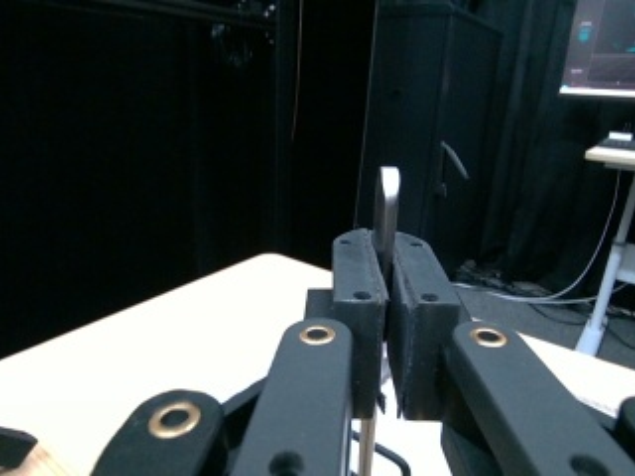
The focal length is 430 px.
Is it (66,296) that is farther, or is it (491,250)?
(491,250)

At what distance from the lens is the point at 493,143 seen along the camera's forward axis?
1947mm

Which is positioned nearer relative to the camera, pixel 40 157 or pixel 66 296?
pixel 40 157

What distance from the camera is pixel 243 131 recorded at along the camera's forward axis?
5.057ft

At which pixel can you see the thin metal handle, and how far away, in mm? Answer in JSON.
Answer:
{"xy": [389, 213], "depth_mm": 95}

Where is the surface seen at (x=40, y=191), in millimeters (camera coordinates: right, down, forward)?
(-706, -119, 1133)

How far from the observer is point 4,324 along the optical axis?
1.151 meters

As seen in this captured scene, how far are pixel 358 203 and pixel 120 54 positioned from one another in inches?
34.33

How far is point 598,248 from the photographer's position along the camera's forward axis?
5.668 ft

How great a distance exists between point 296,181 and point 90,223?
2.271 ft

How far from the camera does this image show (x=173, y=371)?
0.423 meters

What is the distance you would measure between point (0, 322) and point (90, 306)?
0.722 feet

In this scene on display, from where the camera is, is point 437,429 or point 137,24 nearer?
point 437,429

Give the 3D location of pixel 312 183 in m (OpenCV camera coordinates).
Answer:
(-0.016, -0.201, 1.591)

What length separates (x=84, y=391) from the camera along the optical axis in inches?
15.53

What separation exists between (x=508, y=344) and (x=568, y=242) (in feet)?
6.717

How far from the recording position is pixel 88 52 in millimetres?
1125

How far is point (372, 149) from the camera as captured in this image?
154.5 centimetres
